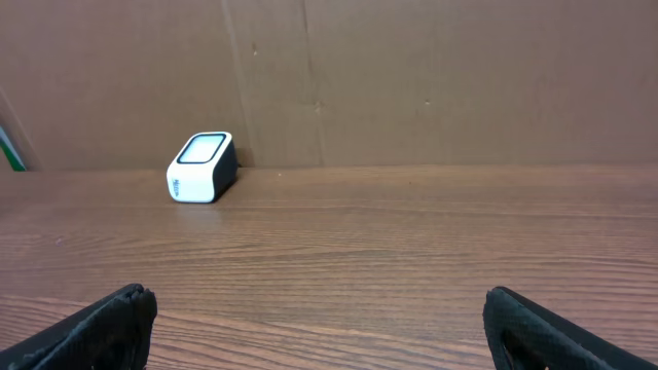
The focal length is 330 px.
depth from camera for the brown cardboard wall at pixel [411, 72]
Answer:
545 mm.
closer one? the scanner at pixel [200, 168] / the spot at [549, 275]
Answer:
The spot at [549, 275].
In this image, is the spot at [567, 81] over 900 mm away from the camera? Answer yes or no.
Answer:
No.
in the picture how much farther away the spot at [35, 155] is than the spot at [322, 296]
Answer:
496 mm.
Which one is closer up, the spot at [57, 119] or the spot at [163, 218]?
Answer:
The spot at [163, 218].
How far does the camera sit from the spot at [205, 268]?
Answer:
408 mm.
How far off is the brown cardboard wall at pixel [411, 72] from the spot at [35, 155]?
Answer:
938 mm.
